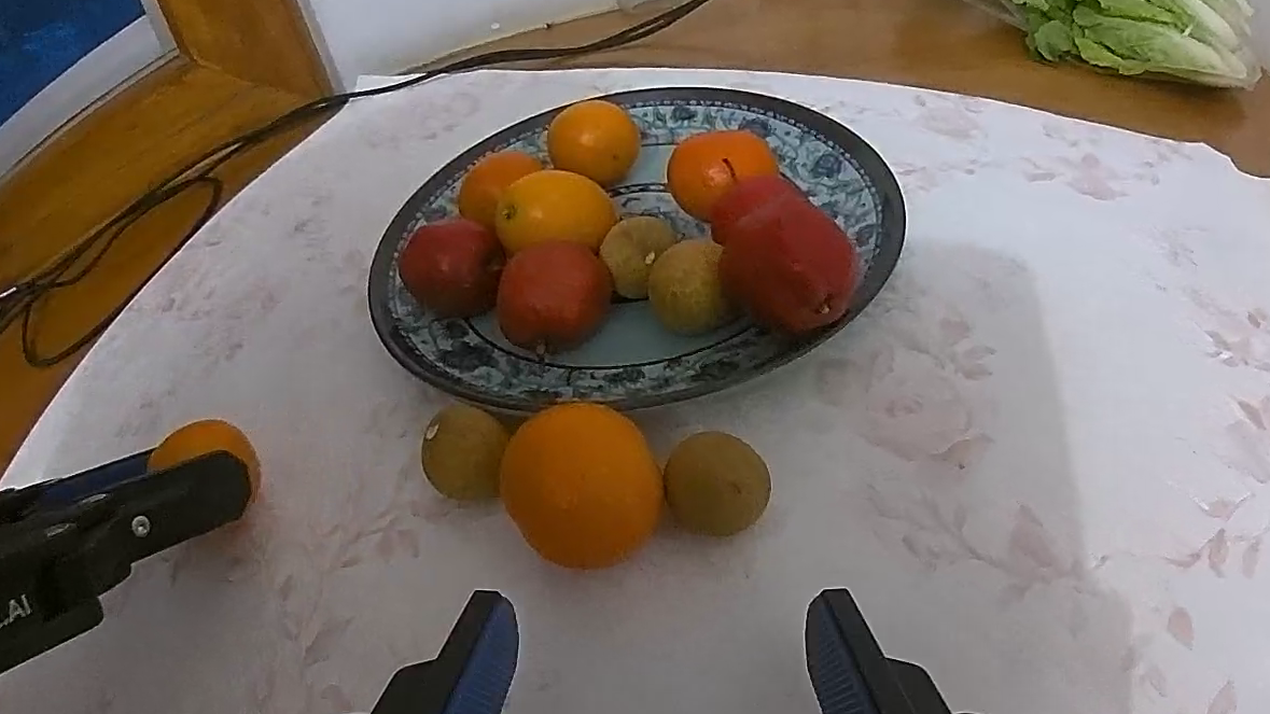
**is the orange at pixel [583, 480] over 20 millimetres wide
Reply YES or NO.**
YES

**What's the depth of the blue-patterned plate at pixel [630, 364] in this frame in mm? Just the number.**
180

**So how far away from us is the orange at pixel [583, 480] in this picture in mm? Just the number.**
131

